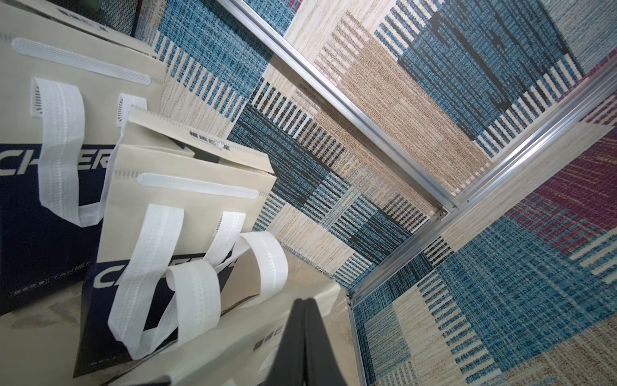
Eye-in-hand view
Which is nearer to us in this shot, the spot at pixel <452, 234> or the spot at pixel <403, 48>?
A) the spot at pixel <452, 234> B) the spot at pixel <403, 48>
Answer:
B) the spot at pixel <403, 48>
When you look at this picture and think about how far things are from the camera, which would you say is nearer, the spot at pixel <112, 179> or the spot at pixel <434, 372>?
A) the spot at pixel <434, 372> B) the spot at pixel <112, 179>
Answer:
B) the spot at pixel <112, 179>
Of the spot at pixel <64, 334> and the spot at pixel <410, 161>, which has the smaller depth?
A) the spot at pixel <410, 161> B) the spot at pixel <64, 334>
Answer:
B) the spot at pixel <64, 334>
